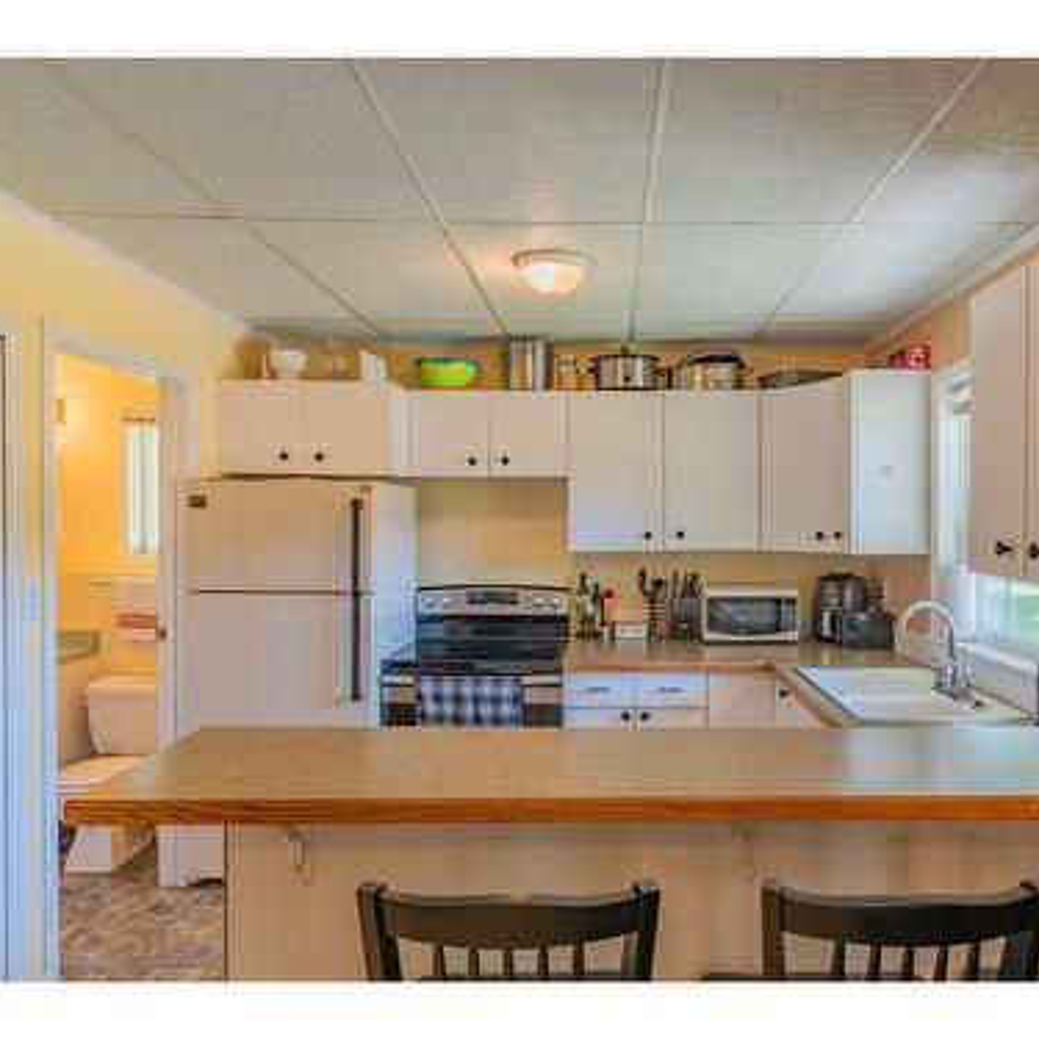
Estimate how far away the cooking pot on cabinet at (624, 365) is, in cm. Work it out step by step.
Edges: (588, 367), (660, 367)
Actual span ≈ 32.9 cm
Apparent span = 660 - 588 = 72 px
Focal length ≈ 820 px
Distance = focal length · actual span / apparent span = 820 · 32.9 / 72 = 374.7 cm
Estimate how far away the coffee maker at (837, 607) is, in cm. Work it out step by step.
Edges: (834, 571), (834, 642)
Actual span ≈ 33.0 cm
Apparent span = 642 - 571 = 71 px
Distance = focal length · actual span / apparent span = 820 · 33.0 / 71 = 381.1 cm
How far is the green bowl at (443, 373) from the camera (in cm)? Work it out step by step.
Edges: (415, 370), (480, 370)
Actual span ≈ 30.0 cm
Apparent span = 480 - 415 = 65 px
Distance = focal length · actual span / apparent span = 820 · 30.0 / 65 = 378.5 cm
